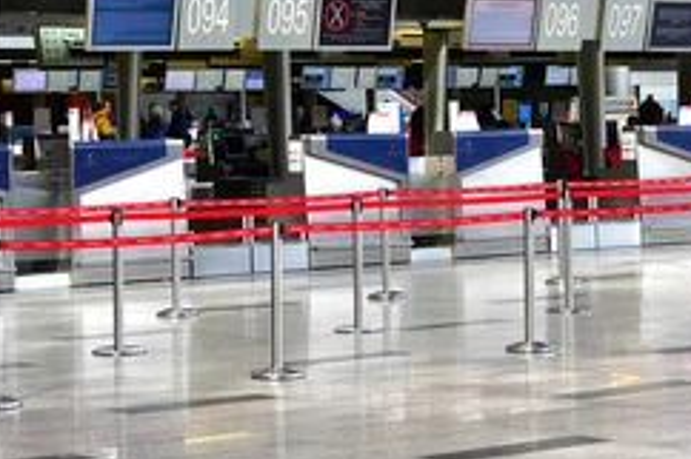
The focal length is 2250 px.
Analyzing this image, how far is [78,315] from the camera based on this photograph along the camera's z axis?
19.6 meters

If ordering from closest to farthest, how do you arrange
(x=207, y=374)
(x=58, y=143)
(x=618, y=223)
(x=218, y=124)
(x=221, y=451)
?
(x=221, y=451) → (x=207, y=374) → (x=58, y=143) → (x=618, y=223) → (x=218, y=124)

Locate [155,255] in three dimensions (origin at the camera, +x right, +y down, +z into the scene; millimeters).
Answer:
(-2030, 273, 24057)

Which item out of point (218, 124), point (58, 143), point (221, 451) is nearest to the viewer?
point (221, 451)

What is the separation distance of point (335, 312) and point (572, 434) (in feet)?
26.1

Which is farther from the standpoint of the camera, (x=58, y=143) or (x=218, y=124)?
(x=218, y=124)

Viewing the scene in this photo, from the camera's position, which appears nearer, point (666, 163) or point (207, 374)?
point (207, 374)

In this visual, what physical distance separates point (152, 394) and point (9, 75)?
34556 millimetres

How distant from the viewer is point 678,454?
10.7 metres

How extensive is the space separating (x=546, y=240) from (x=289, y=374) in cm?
1226

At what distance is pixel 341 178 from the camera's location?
82.1ft

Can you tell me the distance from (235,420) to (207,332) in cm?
538

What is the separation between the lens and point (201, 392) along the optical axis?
13.7 m

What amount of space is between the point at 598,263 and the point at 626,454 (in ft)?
46.9

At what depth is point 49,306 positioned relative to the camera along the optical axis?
20.6m

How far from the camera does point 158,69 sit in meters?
46.1

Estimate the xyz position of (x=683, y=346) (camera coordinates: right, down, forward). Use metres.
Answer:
(2.37, 0.82, 15.76)

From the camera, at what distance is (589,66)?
2928cm

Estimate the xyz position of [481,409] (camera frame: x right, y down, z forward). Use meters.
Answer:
(0.76, 1.01, 12.63)

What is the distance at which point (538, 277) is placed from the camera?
22596mm

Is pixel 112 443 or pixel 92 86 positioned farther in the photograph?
pixel 92 86

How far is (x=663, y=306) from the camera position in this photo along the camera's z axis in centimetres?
1911

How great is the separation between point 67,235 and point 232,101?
2507 centimetres
